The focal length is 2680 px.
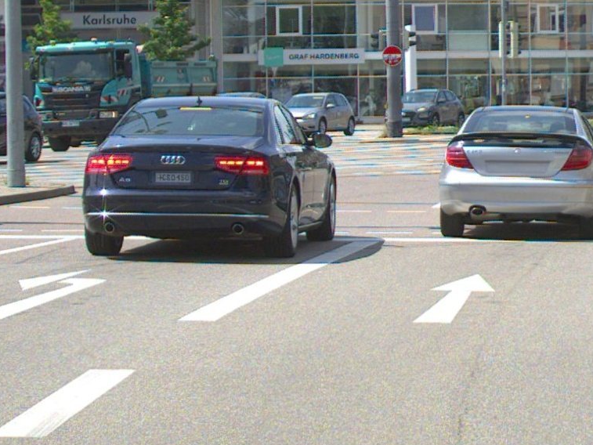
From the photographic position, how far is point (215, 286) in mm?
20890

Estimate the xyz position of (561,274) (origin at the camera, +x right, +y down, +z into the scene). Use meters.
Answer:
(2.25, 0.45, 22.82)

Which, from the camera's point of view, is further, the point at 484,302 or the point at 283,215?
the point at 283,215

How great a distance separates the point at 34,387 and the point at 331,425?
2008mm

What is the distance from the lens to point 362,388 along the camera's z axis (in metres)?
14.0

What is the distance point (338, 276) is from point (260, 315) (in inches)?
150

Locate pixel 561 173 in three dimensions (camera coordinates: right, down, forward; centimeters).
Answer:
(266, -49, 2689)

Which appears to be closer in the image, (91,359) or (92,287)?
(91,359)

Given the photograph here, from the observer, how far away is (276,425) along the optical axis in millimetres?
12547

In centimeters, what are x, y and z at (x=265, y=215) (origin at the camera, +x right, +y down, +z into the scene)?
(-26, -6, 2350)

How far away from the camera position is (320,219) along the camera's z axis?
81.0ft

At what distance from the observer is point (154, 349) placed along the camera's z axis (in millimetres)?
15772

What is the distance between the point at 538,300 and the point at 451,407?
6.82 meters

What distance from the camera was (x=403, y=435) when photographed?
39.2ft

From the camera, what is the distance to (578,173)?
88.6ft

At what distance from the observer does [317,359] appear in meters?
15.2

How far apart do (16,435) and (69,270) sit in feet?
34.5

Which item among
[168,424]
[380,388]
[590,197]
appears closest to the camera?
[168,424]

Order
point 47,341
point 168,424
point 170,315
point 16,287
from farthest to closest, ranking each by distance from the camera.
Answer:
point 16,287 > point 170,315 > point 47,341 > point 168,424

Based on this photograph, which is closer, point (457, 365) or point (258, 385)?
point (258, 385)

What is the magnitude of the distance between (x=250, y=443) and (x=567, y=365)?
3.82m

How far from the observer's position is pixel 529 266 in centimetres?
2372

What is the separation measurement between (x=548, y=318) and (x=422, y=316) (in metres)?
0.87
